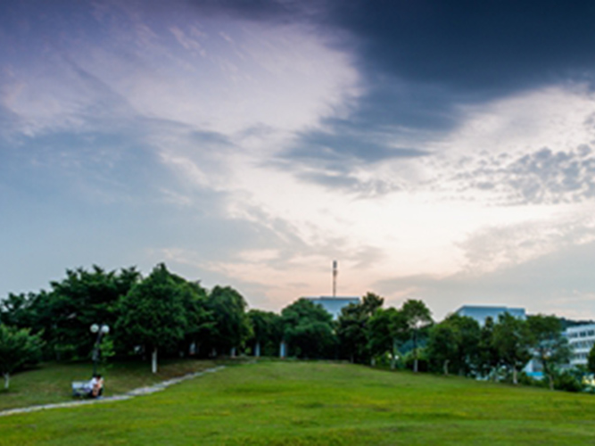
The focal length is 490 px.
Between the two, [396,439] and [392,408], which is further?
[392,408]

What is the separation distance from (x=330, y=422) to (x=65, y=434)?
33.1ft

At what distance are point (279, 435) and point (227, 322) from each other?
2053 inches

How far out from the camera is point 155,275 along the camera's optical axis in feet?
170

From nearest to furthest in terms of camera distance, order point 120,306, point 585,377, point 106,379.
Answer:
point 106,379
point 120,306
point 585,377

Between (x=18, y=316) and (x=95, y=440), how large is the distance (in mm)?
51649

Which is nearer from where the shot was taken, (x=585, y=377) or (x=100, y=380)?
(x=100, y=380)

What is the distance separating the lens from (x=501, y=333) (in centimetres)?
5745

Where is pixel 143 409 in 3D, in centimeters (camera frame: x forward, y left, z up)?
(2446, 773, -937)

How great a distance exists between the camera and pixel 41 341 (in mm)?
55364

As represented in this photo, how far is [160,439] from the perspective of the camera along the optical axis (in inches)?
646

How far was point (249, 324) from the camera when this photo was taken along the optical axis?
240 ft

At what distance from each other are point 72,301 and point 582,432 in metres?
53.7

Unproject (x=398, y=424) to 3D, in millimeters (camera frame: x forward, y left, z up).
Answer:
(19772, -4035, -8078)

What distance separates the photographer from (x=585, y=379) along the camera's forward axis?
74.5 meters

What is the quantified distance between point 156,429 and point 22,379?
29.8m

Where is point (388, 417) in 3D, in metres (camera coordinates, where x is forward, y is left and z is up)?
(21.83, -4.02, -8.65)

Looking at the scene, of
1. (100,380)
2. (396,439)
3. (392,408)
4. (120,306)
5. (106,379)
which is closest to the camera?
(396,439)

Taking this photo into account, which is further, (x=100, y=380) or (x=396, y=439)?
(x=100, y=380)

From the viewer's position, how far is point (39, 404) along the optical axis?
1082 inches

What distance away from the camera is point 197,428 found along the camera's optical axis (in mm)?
18354

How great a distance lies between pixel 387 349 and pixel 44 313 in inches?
1859

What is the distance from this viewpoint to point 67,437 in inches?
673
